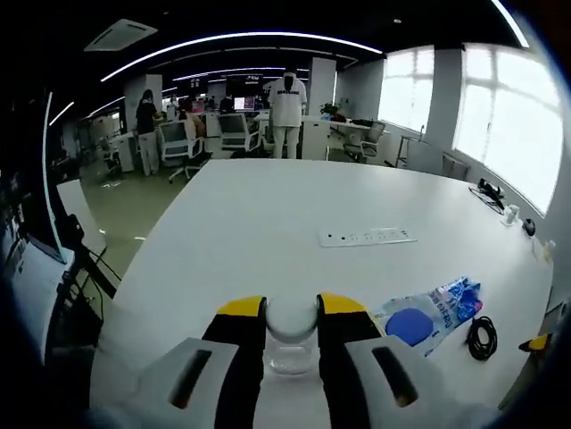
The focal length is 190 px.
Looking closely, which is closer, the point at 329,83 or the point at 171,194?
the point at 171,194

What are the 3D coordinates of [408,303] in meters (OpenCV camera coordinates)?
(0.215, 0.167, 0.268)

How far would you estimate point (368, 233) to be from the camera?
0.457 m

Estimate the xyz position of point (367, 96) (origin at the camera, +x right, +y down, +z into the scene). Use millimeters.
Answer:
(2124, -3223, 4233)

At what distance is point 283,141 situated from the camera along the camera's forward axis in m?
2.625

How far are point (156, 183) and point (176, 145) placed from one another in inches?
29.99

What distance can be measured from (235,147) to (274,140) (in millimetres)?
594

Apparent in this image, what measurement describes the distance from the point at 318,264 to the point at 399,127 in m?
3.904

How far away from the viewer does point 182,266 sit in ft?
1.089

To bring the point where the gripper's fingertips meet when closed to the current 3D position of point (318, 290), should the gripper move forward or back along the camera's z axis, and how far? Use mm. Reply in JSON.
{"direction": "forward", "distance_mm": 193}

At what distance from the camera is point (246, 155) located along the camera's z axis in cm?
267.4

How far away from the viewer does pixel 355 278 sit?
34.0cm

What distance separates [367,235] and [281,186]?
33.7 centimetres

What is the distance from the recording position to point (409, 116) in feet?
9.283

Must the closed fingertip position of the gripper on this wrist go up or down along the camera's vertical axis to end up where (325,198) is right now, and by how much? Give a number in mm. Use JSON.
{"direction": "up", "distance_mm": 94}

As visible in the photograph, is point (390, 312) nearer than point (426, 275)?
Yes

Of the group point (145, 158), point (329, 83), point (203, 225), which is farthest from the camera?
point (329, 83)

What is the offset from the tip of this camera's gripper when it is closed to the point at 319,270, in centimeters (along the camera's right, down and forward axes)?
(5.9, 6.3, 23.3)

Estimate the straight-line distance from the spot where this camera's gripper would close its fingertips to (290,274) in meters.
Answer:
0.230

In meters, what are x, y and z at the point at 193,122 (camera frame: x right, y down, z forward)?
(-1.324, -1.210, 2.090)

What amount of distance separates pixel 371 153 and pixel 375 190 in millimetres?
2401

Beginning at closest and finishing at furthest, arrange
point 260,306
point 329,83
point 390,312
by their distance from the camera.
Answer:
point 260,306 → point 390,312 → point 329,83

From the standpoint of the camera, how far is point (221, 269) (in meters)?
0.342

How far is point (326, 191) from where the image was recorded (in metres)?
0.639

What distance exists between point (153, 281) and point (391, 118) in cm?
461.1

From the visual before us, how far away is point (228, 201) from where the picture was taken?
1.811 ft
